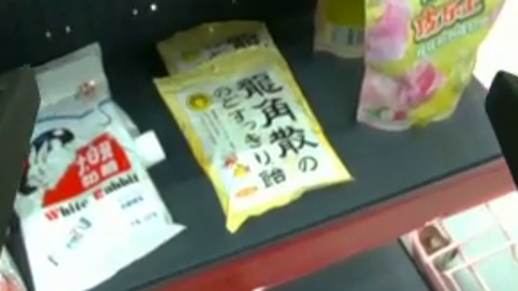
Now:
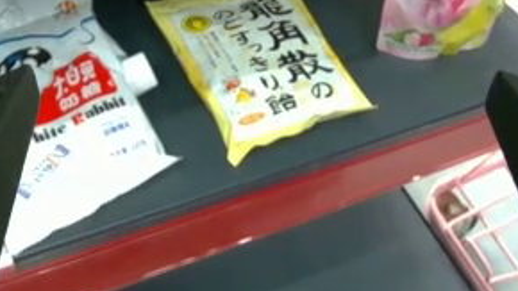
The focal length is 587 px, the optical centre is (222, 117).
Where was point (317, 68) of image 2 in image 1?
[303, 143]
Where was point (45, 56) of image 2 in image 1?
[69, 136]
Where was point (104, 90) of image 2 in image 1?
[120, 168]
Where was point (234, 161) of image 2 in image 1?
[232, 229]
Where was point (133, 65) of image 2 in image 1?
[144, 142]
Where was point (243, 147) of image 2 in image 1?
[240, 217]
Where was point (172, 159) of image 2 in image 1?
[179, 228]
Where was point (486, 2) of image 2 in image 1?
[451, 84]
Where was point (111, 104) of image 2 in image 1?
[126, 180]
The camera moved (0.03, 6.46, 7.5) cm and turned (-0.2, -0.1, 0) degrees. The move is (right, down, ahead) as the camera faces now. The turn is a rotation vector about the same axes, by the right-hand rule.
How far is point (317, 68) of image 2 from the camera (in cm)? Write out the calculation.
Same point in image 1: (303, 143)
Lens distortion: small
Corrected for the turn = (303, 143) rotated by (0.2, 0.1, 0) degrees = (304, 141)
Parallax in y = 141 − 68 = 73 px
Pixels from centre = 141 − 117 = 24 px
Depth = (focal length × move down − pixels from centre × move ahead) ÷ parallax = (587 × 6.46 − 24 × 7.5) ÷ 73 = (3792.02 − 180) ÷ 73 = 3612.02 ÷ 73 = 49.5 cm
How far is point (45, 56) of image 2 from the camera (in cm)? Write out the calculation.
Same point in image 1: (69, 136)
Lens distortion: small
Corrected for the turn = (69, 136) rotated by (0.2, 0.1, 0) degrees = (70, 134)
Parallax in y = 134 − 56 = 78 px
Pixels from centre = 134 − 117 = 17 px
Depth = (focal length × move down − pixels from centre × move ahead) ÷ parallax = (587 × 6.46 − 17 × 7.5) ÷ 78 = (3792.02 − 127.5) ÷ 78 = 3664.52 ÷ 78 = 47.0 cm
